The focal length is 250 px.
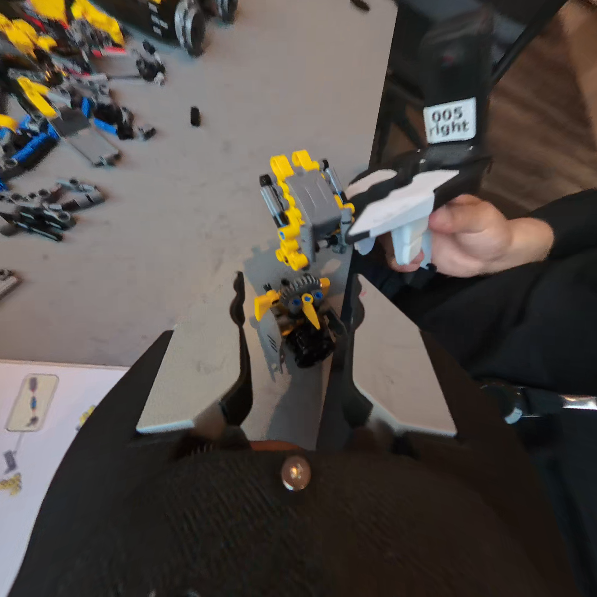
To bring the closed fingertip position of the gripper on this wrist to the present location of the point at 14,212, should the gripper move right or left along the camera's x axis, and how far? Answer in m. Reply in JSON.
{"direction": "left", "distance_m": 0.183}

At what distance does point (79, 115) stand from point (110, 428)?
0.24 meters

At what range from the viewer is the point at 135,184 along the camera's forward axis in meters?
0.20

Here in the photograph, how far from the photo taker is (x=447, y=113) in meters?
0.21

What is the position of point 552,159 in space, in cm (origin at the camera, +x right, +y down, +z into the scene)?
(202.1, -110.4, 199.7)

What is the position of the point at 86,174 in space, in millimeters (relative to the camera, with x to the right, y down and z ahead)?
(-160, -94, 190)

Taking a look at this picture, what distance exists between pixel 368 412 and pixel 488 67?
0.26 m

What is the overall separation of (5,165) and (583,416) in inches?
16.30

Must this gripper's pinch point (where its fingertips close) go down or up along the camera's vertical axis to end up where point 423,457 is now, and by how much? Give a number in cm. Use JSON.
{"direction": "down", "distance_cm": 5.0}

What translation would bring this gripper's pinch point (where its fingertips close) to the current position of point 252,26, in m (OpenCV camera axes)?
(-0.056, -0.315, 0.151)

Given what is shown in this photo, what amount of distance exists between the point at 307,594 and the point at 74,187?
24.6cm

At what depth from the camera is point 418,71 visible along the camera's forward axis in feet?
0.65

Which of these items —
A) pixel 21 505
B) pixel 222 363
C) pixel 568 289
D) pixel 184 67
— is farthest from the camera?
pixel 184 67

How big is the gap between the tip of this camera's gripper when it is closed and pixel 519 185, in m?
2.35

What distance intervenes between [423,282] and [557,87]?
12.894ft

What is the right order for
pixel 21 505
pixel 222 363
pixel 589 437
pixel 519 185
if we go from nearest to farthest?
pixel 222 363 → pixel 21 505 → pixel 589 437 → pixel 519 185

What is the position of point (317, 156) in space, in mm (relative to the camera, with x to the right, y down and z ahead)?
(20, -152, 267)

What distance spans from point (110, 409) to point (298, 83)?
1.203ft

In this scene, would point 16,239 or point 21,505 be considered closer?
point 21,505

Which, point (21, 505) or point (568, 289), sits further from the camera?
point (568, 289)

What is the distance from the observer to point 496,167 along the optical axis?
1.73m

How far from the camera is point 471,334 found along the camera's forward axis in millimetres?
223

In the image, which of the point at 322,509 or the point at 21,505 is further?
the point at 21,505

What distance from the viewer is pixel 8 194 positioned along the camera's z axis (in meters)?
0.17

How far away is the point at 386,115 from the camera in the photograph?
118.4 cm

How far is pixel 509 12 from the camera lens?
73.7cm

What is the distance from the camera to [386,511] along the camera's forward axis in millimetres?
45
